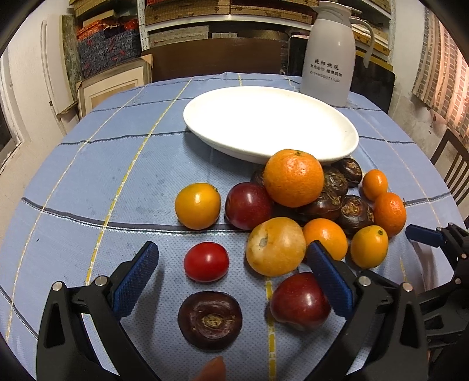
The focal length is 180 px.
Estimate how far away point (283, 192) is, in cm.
12.0
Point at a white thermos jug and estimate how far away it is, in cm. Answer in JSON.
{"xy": [329, 57], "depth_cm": 28.7}
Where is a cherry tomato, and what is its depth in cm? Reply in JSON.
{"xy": [207, 261], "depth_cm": 11.0}
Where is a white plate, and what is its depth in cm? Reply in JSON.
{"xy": [248, 123], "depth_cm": 26.8}
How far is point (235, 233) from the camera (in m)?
0.15
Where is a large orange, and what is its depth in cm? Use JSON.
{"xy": [293, 175], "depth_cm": 11.5}
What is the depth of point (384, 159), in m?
0.23
